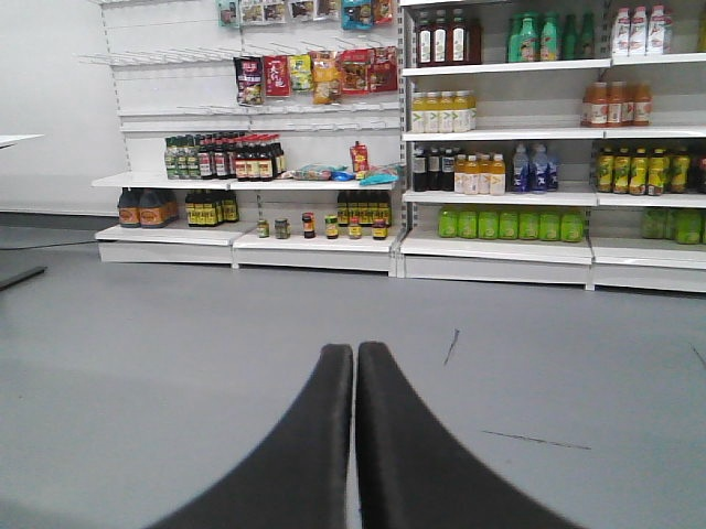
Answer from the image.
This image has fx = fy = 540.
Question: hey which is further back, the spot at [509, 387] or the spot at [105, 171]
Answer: the spot at [105, 171]

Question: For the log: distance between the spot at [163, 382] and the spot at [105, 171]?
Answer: 2.17m

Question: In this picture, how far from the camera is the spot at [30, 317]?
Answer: 2.48m

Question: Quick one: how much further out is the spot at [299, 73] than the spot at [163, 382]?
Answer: 1.00m

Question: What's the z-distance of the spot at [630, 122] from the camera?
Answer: 2.39m

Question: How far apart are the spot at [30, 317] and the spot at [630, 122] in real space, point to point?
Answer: 2.80m

